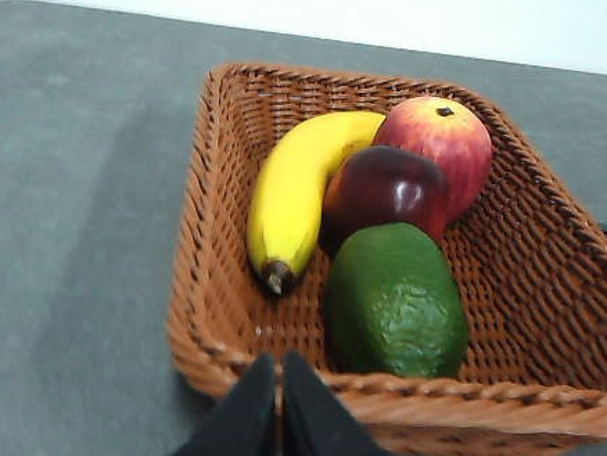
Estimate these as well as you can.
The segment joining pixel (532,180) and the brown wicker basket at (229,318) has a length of one hundred ninety-two millimetres.
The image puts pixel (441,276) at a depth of two hundred fifty-nine millimetres.
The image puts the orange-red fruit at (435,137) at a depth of three hundred forty-six millimetres.
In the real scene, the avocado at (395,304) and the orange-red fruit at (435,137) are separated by one hundred thirty-three millimetres, point to point.
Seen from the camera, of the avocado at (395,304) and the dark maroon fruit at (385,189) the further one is the dark maroon fruit.
